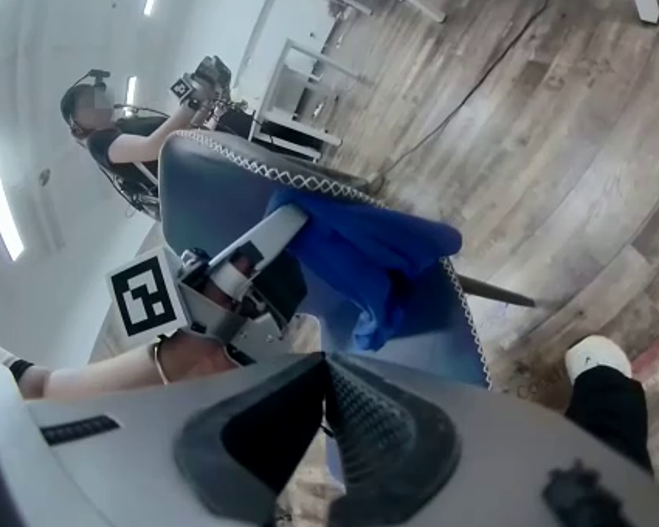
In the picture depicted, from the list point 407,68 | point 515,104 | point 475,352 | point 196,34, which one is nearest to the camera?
point 475,352

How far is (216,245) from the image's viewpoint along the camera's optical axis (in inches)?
14.74

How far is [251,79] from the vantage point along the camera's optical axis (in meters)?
3.796

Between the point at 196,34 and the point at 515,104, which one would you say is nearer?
the point at 515,104

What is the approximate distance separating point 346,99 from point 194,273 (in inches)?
97.95

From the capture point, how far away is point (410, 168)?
104.6 cm

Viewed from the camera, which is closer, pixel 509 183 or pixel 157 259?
pixel 157 259

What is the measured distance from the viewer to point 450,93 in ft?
2.756

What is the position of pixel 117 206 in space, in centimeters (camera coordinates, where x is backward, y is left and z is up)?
(-339.8, 400.6, 96.0)

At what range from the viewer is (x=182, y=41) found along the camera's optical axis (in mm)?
2803

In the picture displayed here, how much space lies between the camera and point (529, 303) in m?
0.496

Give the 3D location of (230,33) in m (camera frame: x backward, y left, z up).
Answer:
(-2.979, 1.911, 4.302)

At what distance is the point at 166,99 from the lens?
138.23 inches

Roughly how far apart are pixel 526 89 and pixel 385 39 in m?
1.691

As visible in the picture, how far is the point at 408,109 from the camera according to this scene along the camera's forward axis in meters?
1.111

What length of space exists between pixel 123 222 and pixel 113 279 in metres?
4.791

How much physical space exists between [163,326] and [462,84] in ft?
4.154

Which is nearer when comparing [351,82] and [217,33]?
[351,82]

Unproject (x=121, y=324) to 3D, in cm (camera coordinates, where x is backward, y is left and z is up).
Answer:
(-15.1, 16.7, -5.4)

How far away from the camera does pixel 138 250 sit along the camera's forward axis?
3258 millimetres

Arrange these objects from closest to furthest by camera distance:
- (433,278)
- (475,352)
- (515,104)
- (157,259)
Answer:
(157,259), (475,352), (433,278), (515,104)

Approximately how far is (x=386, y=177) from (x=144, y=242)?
4.186 metres

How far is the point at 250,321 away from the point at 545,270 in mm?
706
